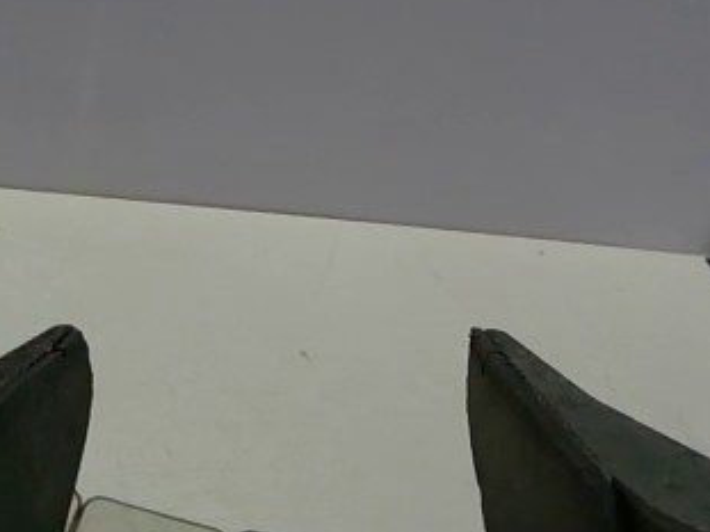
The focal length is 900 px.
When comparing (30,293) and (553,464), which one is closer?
(553,464)

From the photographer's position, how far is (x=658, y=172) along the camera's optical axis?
2.833 ft

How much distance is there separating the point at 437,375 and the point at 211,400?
0.602ft

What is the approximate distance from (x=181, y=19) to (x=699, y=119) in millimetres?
481

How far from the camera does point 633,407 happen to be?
0.74 meters

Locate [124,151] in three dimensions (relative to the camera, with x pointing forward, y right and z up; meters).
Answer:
(0.712, -0.186, 0.092)

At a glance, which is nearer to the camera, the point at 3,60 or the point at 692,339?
the point at 3,60

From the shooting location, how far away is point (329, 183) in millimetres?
780

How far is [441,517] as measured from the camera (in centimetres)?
59.5

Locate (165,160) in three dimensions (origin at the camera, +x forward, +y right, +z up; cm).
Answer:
(72.6, -15.5, 8.6)

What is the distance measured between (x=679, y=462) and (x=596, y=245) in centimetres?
84.6

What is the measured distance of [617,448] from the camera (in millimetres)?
94

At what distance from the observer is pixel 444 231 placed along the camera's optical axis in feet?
2.78

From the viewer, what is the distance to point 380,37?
0.70 meters

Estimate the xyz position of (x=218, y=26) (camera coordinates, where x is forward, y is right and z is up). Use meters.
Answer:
(0.657, -0.102, 0.178)

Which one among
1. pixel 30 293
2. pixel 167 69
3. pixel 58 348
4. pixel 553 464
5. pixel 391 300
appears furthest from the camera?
pixel 391 300

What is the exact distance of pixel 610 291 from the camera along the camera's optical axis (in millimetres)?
855

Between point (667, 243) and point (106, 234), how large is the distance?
22.32 inches

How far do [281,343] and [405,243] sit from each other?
0.19 meters

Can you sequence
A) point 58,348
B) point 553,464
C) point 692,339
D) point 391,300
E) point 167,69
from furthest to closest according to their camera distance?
point 692,339, point 391,300, point 167,69, point 58,348, point 553,464

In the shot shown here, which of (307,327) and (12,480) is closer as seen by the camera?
(12,480)

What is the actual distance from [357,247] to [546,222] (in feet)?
0.67

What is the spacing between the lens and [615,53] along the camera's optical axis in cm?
75.9
